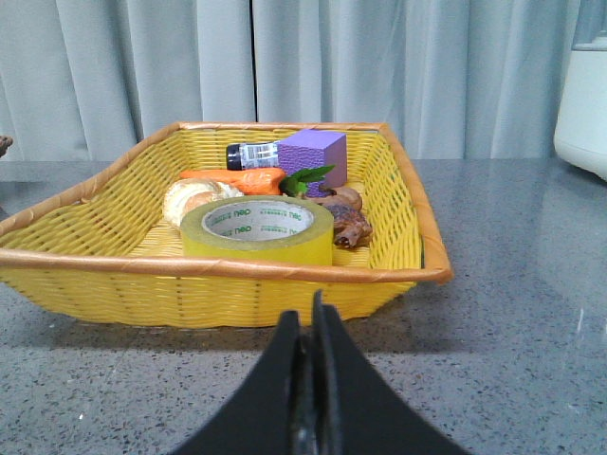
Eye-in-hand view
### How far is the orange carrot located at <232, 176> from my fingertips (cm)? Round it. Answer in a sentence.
The orange carrot located at <232, 176> sits 41 cm from the gripper's fingertips.

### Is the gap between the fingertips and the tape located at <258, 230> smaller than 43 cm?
yes

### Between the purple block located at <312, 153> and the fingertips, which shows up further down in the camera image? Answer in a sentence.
The fingertips are further down in the camera image.

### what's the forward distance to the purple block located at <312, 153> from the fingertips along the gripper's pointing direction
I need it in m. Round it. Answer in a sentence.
Along where the gripper points, the separation between its tips and the purple block located at <312, 153> is 0.40 m.

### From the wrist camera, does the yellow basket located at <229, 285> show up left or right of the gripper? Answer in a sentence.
Horizontally, the yellow basket located at <229, 285> is offset from the gripper to the left.

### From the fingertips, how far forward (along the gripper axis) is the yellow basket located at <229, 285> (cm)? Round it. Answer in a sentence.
Along the gripper's pointing direction, the yellow basket located at <229, 285> lies ahead of the fingertips by 14 cm.

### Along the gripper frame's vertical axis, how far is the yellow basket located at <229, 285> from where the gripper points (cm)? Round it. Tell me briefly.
It's 6 cm down in the gripper's frame.

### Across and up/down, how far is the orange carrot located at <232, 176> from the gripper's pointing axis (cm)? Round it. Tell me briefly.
It's 8 cm left and 7 cm down.

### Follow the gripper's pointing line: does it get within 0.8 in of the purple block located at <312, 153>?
no

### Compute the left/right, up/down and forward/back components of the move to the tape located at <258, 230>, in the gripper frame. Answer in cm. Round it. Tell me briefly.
It's 4 cm left, 7 cm down and 26 cm forward.

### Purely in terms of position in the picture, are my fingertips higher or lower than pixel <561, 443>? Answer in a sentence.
The fingertips are higher in the picture.

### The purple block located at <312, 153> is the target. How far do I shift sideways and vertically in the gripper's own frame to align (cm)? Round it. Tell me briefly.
Move 1 cm right and 4 cm down.

